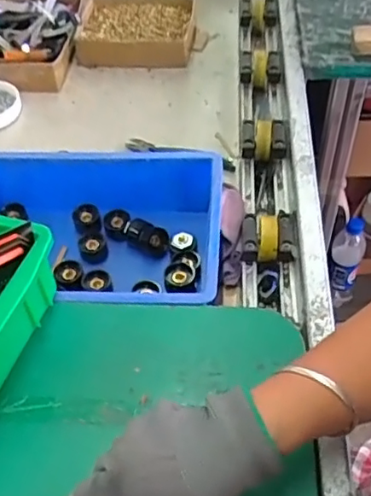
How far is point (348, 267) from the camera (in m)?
1.18
